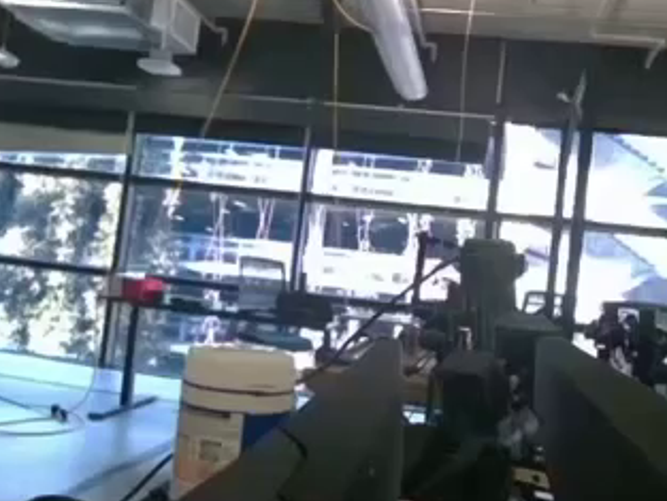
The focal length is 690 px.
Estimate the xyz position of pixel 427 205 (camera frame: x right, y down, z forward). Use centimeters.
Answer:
(65.4, -30.8, 472.3)

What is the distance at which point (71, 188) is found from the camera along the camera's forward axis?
522.0cm

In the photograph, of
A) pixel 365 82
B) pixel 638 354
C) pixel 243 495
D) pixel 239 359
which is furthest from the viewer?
pixel 365 82

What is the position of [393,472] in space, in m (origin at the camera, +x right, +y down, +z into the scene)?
(0.008, 0.027, 0.086)

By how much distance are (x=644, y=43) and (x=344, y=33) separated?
2090 millimetres

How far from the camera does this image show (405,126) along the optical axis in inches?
188.96

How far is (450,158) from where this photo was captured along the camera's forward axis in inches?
185.83

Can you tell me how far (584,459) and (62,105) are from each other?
18.669ft

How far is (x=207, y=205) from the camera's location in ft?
16.498

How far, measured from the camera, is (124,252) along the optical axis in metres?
5.115

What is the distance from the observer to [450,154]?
15.497ft

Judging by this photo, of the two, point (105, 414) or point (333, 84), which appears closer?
point (105, 414)

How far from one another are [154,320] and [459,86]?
104.16 inches

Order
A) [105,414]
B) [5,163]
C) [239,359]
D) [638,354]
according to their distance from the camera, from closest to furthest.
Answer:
[239,359]
[638,354]
[105,414]
[5,163]

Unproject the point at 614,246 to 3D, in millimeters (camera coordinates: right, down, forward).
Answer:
(1918, -28, 4523)

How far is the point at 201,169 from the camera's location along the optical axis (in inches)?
199.38

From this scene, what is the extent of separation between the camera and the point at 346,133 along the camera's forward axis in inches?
192.16

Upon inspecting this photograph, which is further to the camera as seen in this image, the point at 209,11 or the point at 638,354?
the point at 209,11

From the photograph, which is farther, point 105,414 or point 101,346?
point 101,346

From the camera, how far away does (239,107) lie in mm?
5053

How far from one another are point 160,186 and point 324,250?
1.287 meters

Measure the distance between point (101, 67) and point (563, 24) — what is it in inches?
131.41

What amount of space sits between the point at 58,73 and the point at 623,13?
13.192 feet
